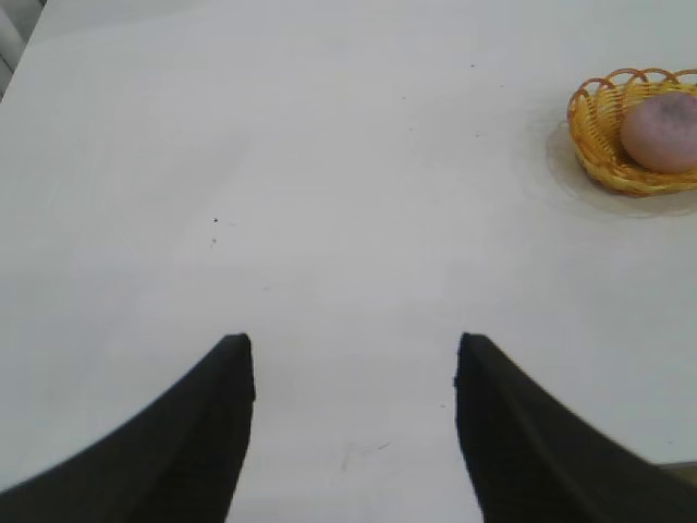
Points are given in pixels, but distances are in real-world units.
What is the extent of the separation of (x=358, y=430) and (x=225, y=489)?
24.5 cm

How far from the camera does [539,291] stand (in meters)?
0.396

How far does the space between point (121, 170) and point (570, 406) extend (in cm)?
37.2

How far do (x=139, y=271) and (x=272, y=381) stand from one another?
5.07 inches

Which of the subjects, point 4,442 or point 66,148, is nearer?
point 4,442

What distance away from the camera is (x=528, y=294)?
0.394 meters

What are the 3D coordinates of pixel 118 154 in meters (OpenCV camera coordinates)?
(-0.194, -0.076, 0.463)

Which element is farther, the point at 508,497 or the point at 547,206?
the point at 547,206

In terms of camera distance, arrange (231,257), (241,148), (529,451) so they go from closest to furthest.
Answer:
(529,451), (231,257), (241,148)

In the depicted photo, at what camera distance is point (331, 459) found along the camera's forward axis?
1.079 feet

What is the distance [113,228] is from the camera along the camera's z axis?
0.420 meters

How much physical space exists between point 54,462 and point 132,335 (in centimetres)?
8.4

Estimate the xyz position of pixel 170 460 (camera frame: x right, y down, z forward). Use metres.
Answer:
(-0.024, 0.028, 0.074)

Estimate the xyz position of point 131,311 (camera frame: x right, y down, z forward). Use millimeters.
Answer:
(-151, 43, 381)

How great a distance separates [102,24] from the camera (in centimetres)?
56.4

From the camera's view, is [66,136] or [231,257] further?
[66,136]

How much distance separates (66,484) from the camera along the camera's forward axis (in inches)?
2.67

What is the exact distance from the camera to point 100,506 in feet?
0.205

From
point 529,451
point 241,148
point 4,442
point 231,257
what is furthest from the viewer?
point 241,148

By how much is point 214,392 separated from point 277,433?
0.852ft

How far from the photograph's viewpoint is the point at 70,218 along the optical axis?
1.394ft

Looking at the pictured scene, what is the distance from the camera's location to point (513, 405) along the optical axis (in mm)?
91

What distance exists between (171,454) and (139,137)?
0.445m
